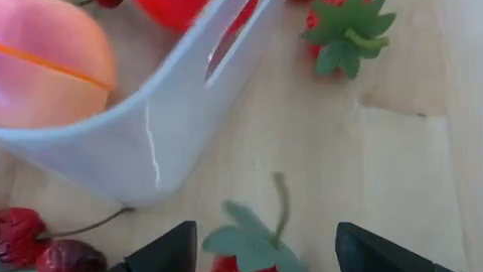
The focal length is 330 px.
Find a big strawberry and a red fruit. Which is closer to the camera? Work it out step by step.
Big strawberry: at (348, 24), depth ≈ 13.7 cm
Red fruit: at (12, 227), depth ≈ 10.9 cm
Compare the depths: 10.9 < 13.7
Closer: red fruit
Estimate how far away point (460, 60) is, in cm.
16.8
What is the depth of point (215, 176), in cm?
13.8
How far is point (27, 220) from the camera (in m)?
0.113
